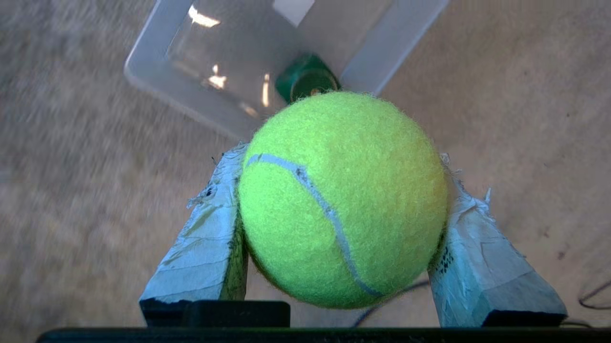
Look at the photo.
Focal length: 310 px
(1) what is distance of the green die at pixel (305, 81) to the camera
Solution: 27.5cm
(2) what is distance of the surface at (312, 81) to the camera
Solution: 27.7cm
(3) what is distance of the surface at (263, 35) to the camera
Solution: 29.9cm
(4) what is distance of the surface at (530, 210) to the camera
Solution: 48.6cm
